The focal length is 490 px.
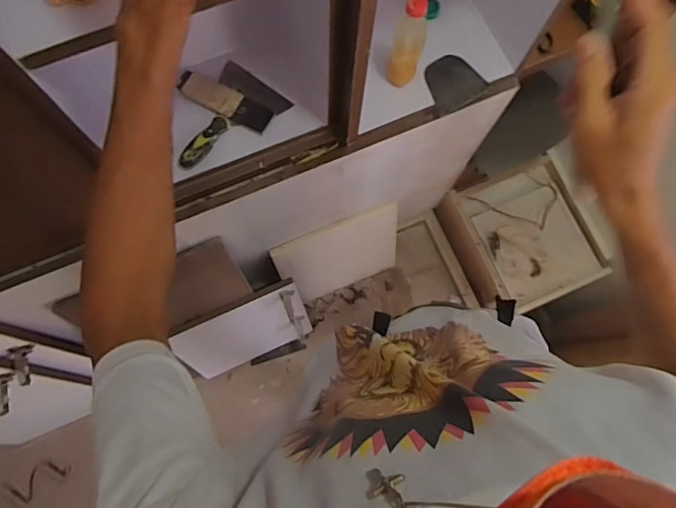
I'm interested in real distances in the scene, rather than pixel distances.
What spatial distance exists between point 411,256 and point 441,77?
79.9cm

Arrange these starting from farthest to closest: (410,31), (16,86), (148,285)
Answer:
(410,31) → (16,86) → (148,285)

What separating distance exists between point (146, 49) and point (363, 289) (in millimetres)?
1246

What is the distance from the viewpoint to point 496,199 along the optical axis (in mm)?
1451

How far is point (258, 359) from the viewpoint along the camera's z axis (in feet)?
4.991

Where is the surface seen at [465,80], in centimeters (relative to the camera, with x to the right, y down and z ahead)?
(22.6, -30.8, 87.0)

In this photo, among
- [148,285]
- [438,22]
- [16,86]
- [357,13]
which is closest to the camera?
[148,285]

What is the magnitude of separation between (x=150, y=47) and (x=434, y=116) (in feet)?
1.963

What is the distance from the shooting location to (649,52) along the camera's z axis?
0.318 metres

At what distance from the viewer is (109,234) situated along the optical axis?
1.246 ft

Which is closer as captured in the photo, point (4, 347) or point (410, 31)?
point (410, 31)

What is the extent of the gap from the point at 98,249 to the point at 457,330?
0.321 metres

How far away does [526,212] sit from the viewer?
4.771 feet

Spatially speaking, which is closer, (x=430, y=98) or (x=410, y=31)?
(x=410, y=31)

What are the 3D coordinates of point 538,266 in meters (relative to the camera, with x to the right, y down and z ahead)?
(0.589, 0.036, 1.440)

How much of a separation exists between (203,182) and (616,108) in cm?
64.2

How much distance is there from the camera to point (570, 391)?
0.290 metres

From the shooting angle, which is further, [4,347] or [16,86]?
[4,347]

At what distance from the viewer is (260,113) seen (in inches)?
33.13

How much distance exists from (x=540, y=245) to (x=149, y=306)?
4.252 feet

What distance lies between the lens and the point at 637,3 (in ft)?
1.026

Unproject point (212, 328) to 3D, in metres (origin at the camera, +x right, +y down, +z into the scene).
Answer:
(-0.377, 0.224, 1.468)

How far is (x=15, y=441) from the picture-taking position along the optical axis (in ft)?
5.036
